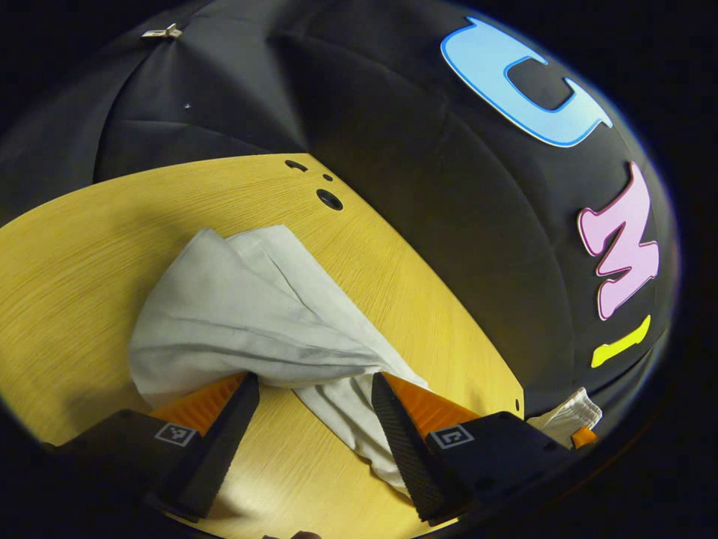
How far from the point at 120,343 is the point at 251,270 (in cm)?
12.8

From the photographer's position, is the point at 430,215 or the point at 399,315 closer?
the point at 399,315

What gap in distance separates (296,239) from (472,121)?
1.208 ft

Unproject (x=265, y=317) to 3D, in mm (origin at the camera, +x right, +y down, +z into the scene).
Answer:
(-70, 41, 168)

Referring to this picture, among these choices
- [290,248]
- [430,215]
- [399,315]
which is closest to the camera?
[290,248]

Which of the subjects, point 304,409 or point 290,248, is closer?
point 304,409

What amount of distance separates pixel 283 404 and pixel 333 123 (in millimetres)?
541

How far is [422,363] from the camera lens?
29.7 centimetres

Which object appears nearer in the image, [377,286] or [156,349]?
[156,349]

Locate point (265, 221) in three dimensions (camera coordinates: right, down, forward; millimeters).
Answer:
(-105, -63, 253)

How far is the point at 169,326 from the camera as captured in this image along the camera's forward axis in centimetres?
11.2

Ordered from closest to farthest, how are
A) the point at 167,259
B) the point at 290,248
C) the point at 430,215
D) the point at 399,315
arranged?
1. the point at 167,259
2. the point at 290,248
3. the point at 399,315
4. the point at 430,215

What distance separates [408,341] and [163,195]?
0.348 m

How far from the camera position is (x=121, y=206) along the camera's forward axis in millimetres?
119

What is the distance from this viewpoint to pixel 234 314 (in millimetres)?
152

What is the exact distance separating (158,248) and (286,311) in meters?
0.123

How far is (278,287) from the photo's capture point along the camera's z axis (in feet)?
0.666

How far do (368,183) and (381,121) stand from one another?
16.1 cm

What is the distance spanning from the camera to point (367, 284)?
12.49 inches

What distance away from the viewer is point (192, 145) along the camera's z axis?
0.382 meters

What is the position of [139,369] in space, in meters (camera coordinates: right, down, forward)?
(-0.126, 0.069, 0.084)

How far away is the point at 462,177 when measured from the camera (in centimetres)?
38.3

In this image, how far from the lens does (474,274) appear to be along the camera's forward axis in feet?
1.626
